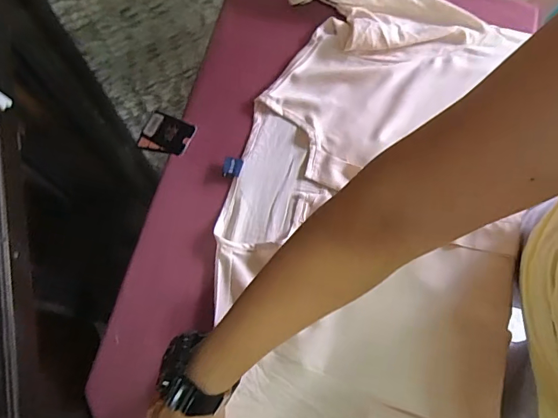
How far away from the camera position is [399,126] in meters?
0.562

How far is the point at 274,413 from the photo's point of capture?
461 mm

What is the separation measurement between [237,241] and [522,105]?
0.369 metres

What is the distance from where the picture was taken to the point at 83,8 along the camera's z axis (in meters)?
0.750

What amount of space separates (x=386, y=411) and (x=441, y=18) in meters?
0.537

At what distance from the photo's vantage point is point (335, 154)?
1.829ft

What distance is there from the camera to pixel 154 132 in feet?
1.980

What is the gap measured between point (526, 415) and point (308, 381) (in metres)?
0.282

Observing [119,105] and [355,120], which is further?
[119,105]

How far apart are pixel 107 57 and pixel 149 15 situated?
0.427 feet

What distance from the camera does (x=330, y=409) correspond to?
47.0 cm

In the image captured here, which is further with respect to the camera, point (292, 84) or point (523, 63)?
point (292, 84)

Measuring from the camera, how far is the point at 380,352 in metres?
0.491

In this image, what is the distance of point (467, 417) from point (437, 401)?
0.036 m

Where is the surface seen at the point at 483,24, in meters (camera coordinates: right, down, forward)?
(0.296, -0.267, 0.609)

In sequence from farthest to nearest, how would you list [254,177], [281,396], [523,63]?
[254,177] > [281,396] > [523,63]

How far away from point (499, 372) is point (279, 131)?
400mm

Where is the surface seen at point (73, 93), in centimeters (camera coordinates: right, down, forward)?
(-41.0, -23.0, 83.9)

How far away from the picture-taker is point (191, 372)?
1.119 ft

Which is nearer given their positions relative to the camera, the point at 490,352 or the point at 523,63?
the point at 523,63

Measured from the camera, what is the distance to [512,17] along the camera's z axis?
0.618 metres

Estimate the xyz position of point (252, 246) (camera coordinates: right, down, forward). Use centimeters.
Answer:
(-3.2, 4.6, 52.1)

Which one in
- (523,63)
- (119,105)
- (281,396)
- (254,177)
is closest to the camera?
(523,63)
